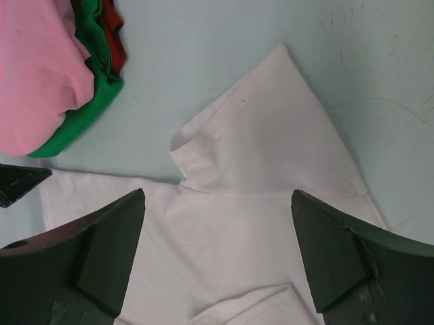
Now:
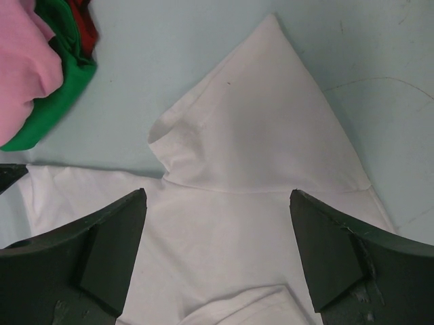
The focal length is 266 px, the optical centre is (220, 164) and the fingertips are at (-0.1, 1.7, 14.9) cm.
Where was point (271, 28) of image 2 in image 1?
[281, 55]
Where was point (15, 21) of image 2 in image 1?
[59, 43]
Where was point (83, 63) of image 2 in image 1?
[112, 80]
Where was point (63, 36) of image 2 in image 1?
[96, 56]
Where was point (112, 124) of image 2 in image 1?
[134, 134]
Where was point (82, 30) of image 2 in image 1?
[113, 52]
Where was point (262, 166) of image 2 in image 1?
[271, 174]
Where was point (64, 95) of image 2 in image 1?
[92, 108]
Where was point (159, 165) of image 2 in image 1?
[177, 172]
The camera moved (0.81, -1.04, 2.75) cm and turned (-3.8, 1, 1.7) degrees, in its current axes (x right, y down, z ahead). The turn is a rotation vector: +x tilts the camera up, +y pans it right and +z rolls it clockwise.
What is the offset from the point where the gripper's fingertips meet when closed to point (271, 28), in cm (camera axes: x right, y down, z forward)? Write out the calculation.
Same point in image 1: (281, 55)
Lens distortion: small
Corrected for the turn = (281, 55) rotated by (3.8, -1, -1.7) degrees = (274, 32)
Shift in y = 32 - 28 = 4 px, too small to triangulate
Depth ~ 19.2 cm
Right of the camera = (x - centre x) * depth / focal length = (271 - 220) * 19.2 / 266 = 3.7 cm
Down from the camera = (y - centre y) * depth / focal length = (28 - 164) * 19.2 / 266 = -9.8 cm
From the fingertips = (right, down, depth) - fingertips = (3.7, -9.8, 19.2) - (-0.1, 1.7, 14.9) = (3.8, -11.5, 4.3) cm
Is that point where the fingertips would close? no
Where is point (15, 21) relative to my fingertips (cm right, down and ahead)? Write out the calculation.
Same point in image 1: (59, 43)
Lens distortion: small
Corrected for the turn = (59, 43) rotated by (3.8, -1, -1.7) degrees = (43, 25)
Shift in x = 43 - 15 = 28 px
Pixels from centre = 43 - 220 = -177 px
Depth = (focal length * move right - pixels from centre * move ahead) / shift = (266 * 0.81 - (-177) * 2.75) / 28 = (215.46 - (-486.75)) / 28 = 702.21 / 28 = 25.1 cm
Right of the camera ~ -19.6 cm
Down from the camera ~ -13.7 cm
From the fingertips = (right, down, depth) - fingertips = (-19.6, -13.7, 25.1) - (-0.1, 1.7, 14.9) = (-19.5, -15.4, 10.2) cm
Is that point where the fingertips would close? no
